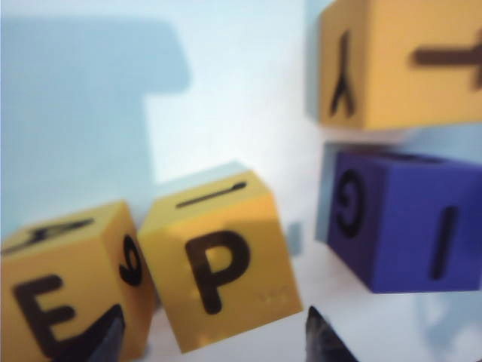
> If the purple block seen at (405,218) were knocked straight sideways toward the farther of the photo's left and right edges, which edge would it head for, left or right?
left
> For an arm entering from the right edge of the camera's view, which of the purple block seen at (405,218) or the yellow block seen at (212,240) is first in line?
the purple block
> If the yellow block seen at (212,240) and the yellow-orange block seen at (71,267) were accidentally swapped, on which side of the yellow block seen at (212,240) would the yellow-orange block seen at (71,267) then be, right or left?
right
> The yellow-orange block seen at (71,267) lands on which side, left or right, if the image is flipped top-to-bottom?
left
